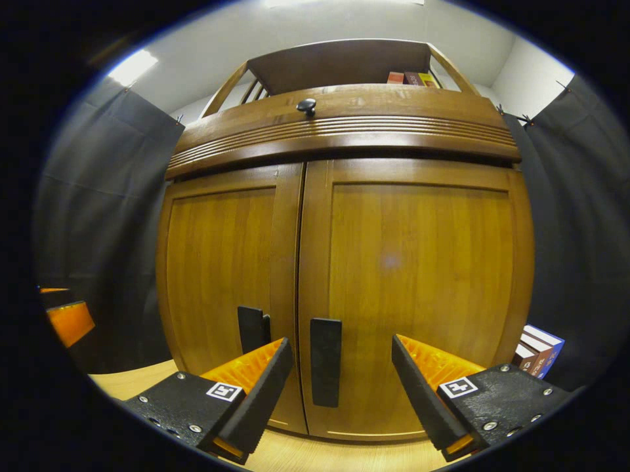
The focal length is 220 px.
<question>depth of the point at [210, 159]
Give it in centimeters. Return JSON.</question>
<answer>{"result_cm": 28.5}</answer>
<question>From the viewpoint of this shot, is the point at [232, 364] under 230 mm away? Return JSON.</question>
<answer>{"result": true}</answer>
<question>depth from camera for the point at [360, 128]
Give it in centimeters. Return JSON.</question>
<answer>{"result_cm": 22.2}</answer>
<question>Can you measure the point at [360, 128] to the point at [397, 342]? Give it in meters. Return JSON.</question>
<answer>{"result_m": 0.257}</answer>
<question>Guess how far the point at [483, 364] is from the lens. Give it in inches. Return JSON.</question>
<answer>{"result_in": 5.6}</answer>
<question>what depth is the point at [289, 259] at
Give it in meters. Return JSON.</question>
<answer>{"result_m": 0.238}</answer>
